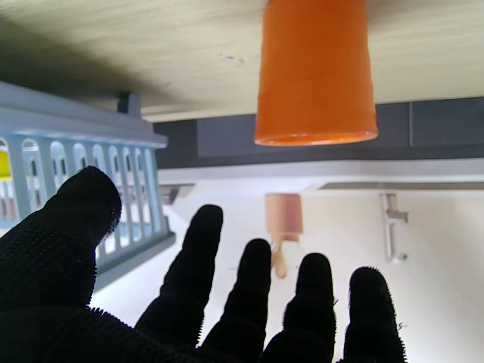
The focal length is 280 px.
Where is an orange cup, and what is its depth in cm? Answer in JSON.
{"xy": [315, 76], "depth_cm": 13.4}
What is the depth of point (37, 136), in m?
0.197
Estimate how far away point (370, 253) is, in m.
0.453
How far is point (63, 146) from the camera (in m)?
0.218
